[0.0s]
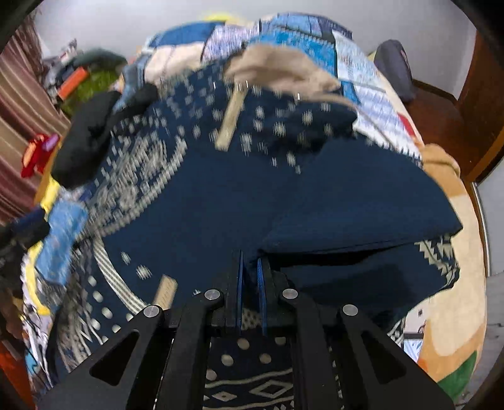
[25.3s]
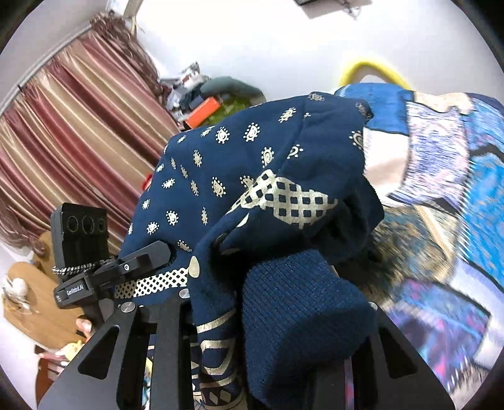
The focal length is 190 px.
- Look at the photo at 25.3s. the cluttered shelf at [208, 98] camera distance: 1.222 meters
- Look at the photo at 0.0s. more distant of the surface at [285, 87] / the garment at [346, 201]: The surface at [285, 87]
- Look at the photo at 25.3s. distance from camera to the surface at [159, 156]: 1.529 meters
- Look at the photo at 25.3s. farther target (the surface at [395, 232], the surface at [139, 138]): The surface at [139, 138]
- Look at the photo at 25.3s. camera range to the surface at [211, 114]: 1.303 meters
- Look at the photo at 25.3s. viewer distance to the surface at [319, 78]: 1.014 meters
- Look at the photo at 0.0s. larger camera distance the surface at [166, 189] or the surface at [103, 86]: The surface at [103, 86]
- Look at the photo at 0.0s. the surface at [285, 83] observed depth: 0.223 meters
